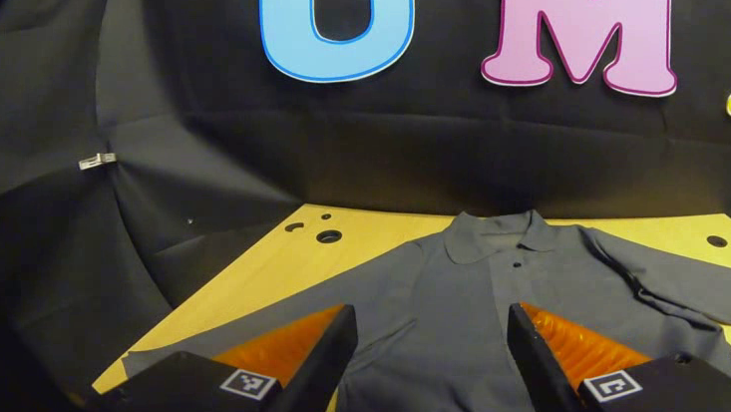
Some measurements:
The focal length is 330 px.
Operator: Measure the yellow table located at (x=265, y=270) to the long-sleeved polo shirt located at (x=446, y=340), straight line.
Robot: 0.355 meters
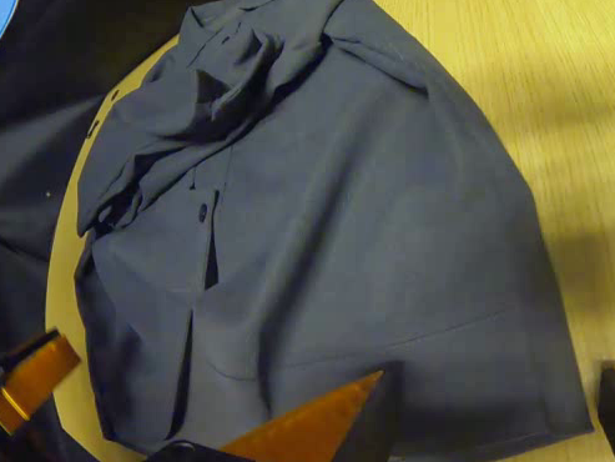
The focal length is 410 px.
Operator: Measure the shirt located at (x=336, y=229) to pixel (x=303, y=127), straight line.
Robot: 0.096 meters
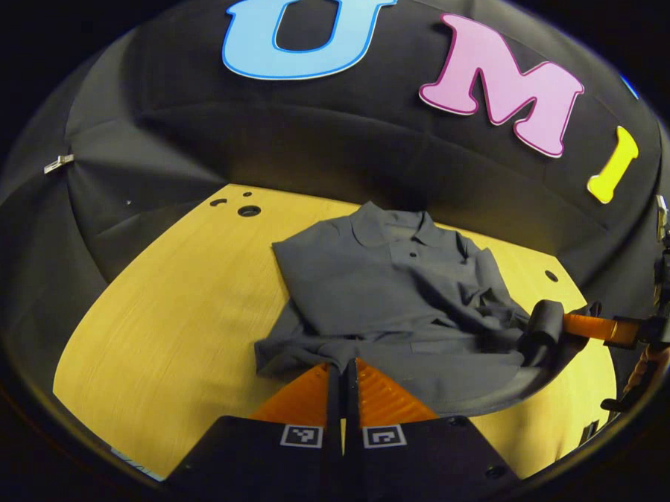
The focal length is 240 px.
Operator: Measure the grey polo shirt located at (x=388, y=283) to the yellow wooden table located at (x=165, y=320), straight line.
Robot: 0.309 meters
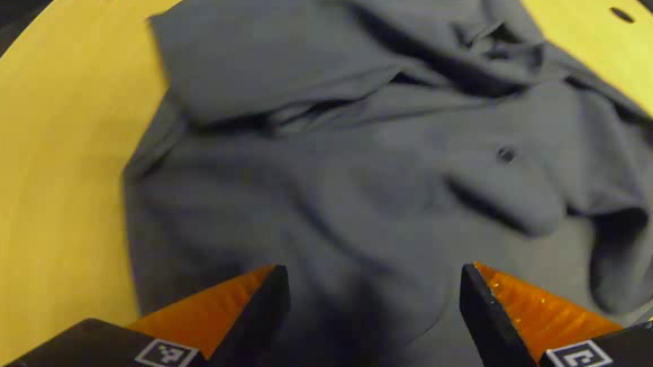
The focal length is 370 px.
Operator: Measure the dark grey button-up shirt located at (x=379, y=149) to pixel (x=322, y=141), straight line.
Robot: 0.042 meters
